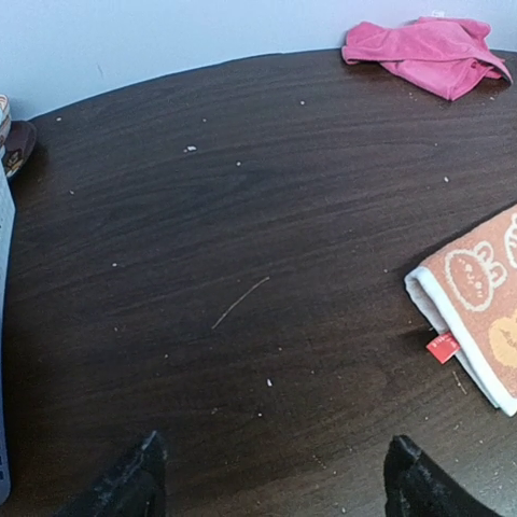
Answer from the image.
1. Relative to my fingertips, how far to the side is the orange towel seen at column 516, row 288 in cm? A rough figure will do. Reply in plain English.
20 centimeters to the right to line up with the orange towel.
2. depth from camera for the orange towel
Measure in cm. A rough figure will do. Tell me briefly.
About 25 centimeters.
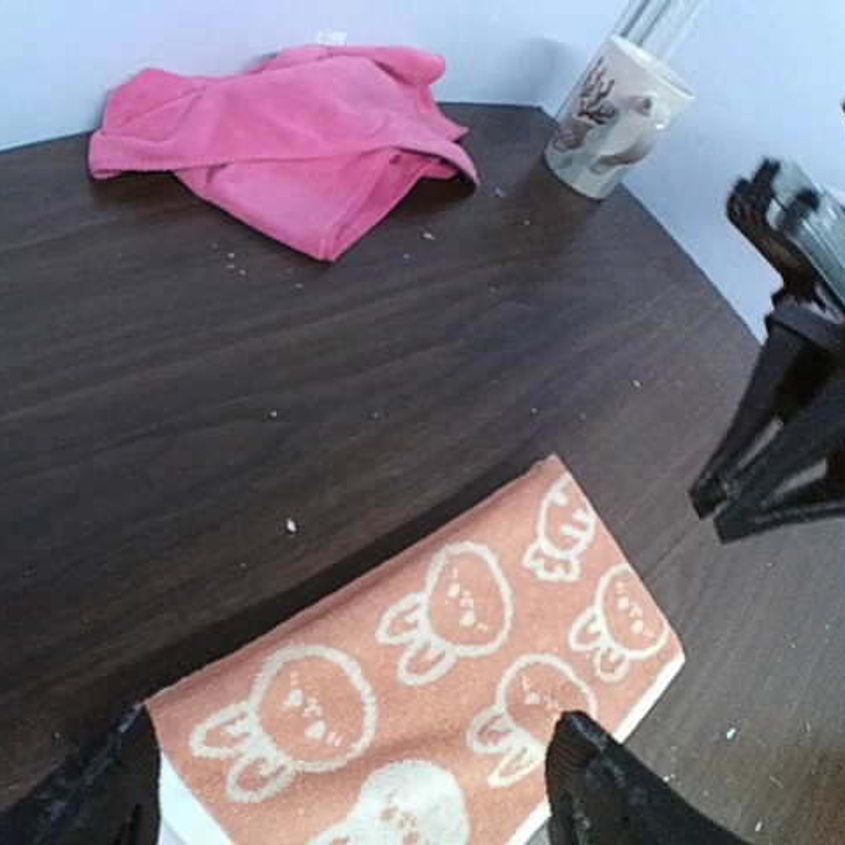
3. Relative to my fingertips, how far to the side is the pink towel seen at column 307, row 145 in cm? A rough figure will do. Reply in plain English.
3 centimeters to the left to line up with the pink towel seen at column 307, row 145.
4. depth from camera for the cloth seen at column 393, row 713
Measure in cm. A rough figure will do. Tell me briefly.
About 20 centimeters.
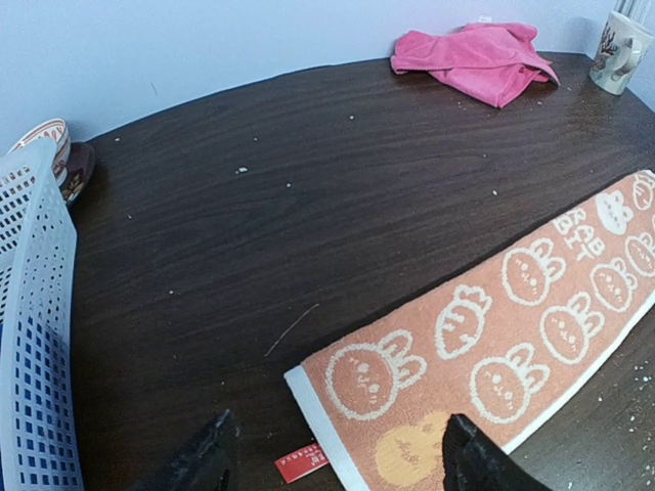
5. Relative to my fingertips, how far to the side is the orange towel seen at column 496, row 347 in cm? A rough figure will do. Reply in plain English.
11 centimeters to the right to line up with the orange towel.
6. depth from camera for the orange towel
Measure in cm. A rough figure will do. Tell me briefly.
About 23 centimeters.
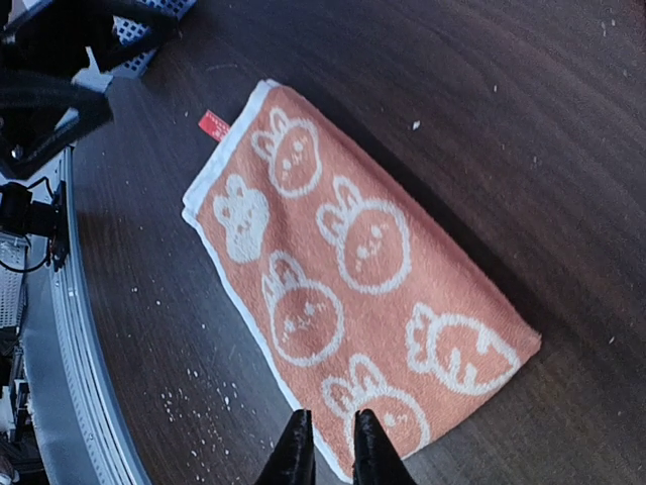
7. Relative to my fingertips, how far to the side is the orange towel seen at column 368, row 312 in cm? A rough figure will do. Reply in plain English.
2 centimeters to the right to line up with the orange towel.
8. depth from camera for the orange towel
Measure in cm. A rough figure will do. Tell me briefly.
About 17 centimeters.
